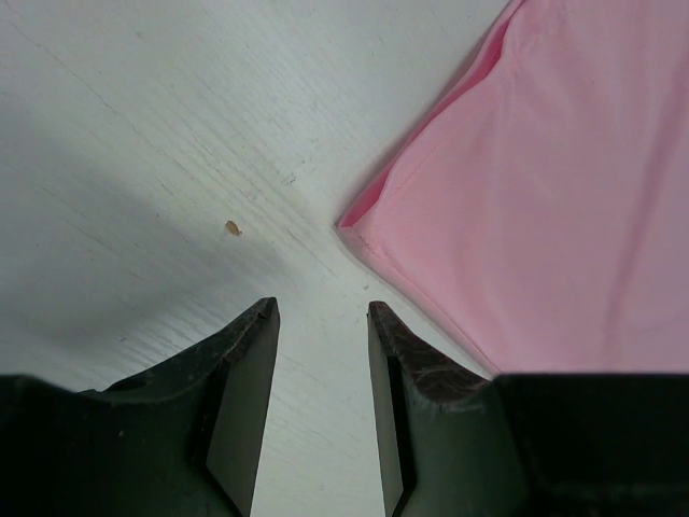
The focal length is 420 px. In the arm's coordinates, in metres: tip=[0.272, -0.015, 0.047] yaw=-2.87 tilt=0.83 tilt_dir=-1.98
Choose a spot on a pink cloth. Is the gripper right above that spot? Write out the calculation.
Pink cloth: pixel (528, 215)
Going straight down, the gripper lands at: (279, 285)
Offset right in the picture ≈ 0.158 m
Offset up in the picture ≈ 0.014 m
Picture right, in the arm's axes = (cos(yaw), sin(yaw)) = (cos(-2.87), sin(-2.87)) = (-0.963, -0.268)
Picture up, in the arm's axes = (-sin(yaw), cos(yaw)) = (0.268, -0.963)
Move = offset right × picture right + offset up × picture up = 0.158 × (-0.963, -0.268) + 0.014 × (0.268, -0.963) = (-0.148, -0.056) m
Goal = tip + move = (0.272, -0.015) + (-0.148, -0.056) = (0.124, -0.071) m
Length of the move = √((-0.148)² + (-0.056)²) = 0.158 m
Lined up (within 0.02 m)? 0.158 ≥ 0.02, so no
